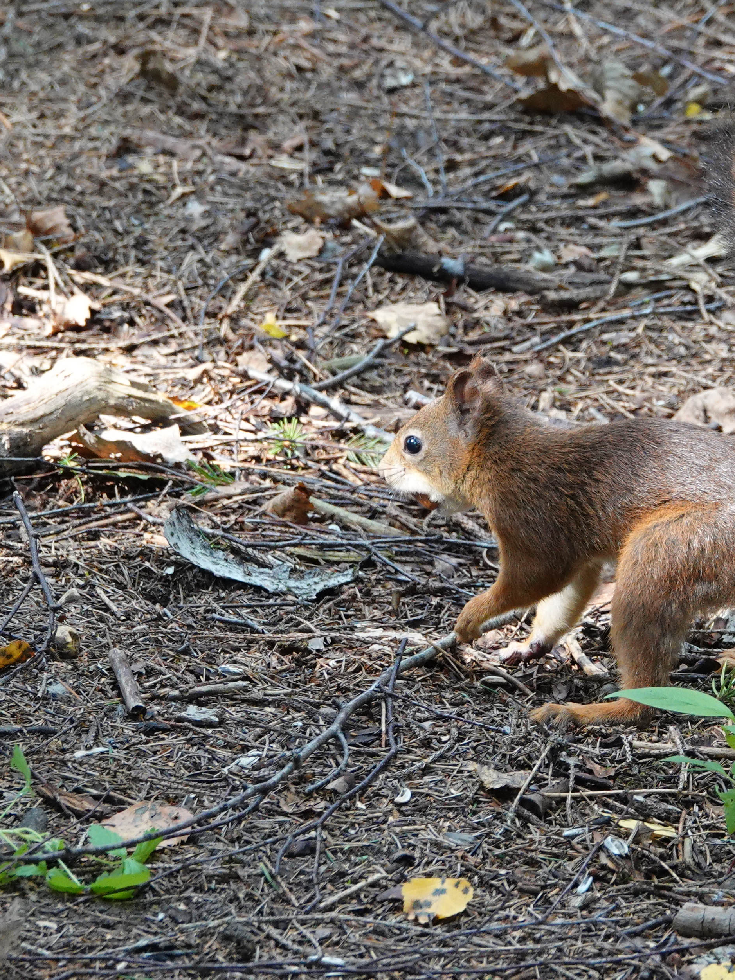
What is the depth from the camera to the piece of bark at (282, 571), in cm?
447.9
